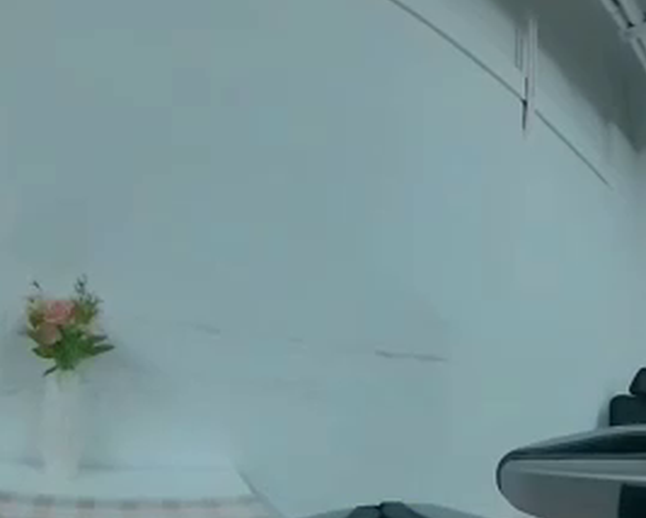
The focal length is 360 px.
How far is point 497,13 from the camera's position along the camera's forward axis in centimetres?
122.7

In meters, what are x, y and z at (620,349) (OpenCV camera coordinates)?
(1.563, 0.425, 1.501)

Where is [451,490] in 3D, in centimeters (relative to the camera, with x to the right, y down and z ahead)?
(39.6, 72.4, 94.9)

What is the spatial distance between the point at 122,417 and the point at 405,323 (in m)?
0.692

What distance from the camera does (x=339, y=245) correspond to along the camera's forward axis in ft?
2.832

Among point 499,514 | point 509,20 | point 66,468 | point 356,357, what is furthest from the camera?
point 509,20

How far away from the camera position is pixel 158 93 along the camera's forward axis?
0.707 m

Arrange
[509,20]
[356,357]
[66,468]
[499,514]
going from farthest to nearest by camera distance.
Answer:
[509,20]
[499,514]
[356,357]
[66,468]

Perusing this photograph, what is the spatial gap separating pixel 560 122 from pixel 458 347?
109.6 cm

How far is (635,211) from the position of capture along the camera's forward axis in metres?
1.671

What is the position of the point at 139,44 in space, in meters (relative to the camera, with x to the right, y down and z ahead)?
(-0.377, -0.444, 0.691)

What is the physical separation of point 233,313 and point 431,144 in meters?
0.707

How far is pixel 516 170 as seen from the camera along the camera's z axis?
3.838 feet

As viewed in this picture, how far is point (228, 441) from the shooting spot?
0.713m

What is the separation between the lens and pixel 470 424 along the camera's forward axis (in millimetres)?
1001

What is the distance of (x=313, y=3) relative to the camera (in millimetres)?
872

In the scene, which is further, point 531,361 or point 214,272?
point 531,361

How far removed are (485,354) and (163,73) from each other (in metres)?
1.125

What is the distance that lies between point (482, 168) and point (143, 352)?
105.7 centimetres

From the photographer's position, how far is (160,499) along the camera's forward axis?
1.714 ft

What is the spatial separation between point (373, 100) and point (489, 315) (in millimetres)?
721

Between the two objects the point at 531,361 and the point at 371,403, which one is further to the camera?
the point at 531,361

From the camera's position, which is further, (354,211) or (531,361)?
(531,361)
